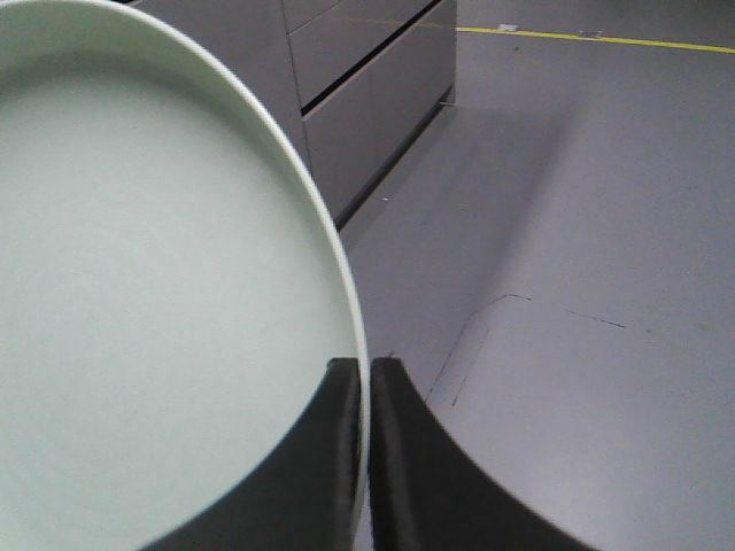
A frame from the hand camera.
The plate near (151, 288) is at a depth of 15 centimeters.
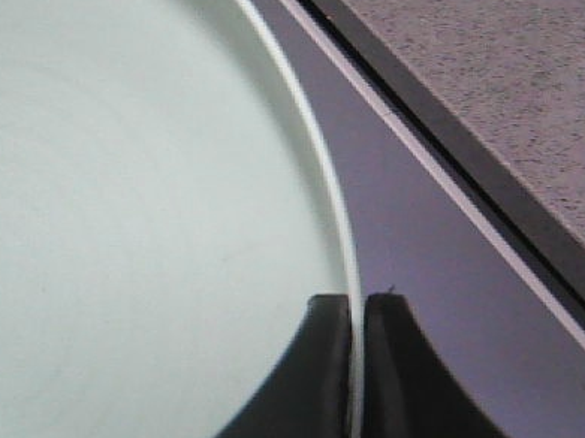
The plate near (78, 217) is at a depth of 15 centimeters.
